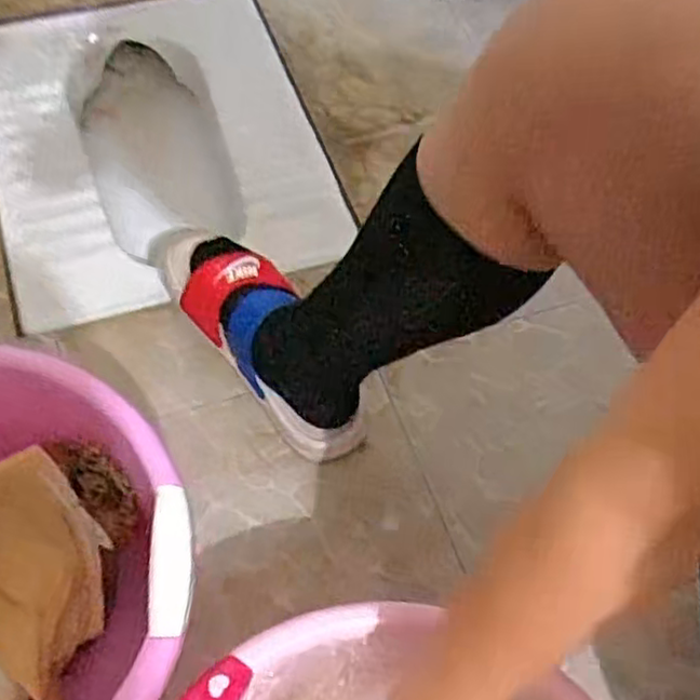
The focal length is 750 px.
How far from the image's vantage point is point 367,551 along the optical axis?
2.165ft

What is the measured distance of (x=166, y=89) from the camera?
991 mm

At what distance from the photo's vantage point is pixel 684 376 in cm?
30.2

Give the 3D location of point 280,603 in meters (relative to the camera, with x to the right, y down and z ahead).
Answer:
(-0.060, 0.218, 0.639)

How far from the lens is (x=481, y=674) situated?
446 millimetres

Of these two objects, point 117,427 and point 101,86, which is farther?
point 101,86

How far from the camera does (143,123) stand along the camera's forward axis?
1001 millimetres

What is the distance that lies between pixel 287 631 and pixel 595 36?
0.403 metres

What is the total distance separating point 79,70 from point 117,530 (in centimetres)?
65.1

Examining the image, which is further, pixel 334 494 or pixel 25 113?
pixel 25 113

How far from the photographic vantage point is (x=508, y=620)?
0.438 m

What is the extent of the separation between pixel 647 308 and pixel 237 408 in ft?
1.307

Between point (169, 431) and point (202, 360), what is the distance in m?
0.080

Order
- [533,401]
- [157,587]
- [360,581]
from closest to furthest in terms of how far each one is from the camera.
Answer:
[157,587], [360,581], [533,401]

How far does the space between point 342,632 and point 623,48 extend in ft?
1.276

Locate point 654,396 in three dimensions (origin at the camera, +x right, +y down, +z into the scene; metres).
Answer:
(0.124, 0.019, 0.312)

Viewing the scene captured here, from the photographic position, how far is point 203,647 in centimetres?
60.9

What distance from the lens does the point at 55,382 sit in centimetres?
55.6

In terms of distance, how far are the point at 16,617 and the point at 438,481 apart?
37.4cm

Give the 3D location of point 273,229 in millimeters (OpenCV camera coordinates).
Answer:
(-89, -141, 884)

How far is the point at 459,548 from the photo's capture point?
665 millimetres

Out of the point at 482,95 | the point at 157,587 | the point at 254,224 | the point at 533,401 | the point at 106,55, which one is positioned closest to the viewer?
the point at 482,95

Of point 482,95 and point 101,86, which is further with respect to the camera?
point 101,86
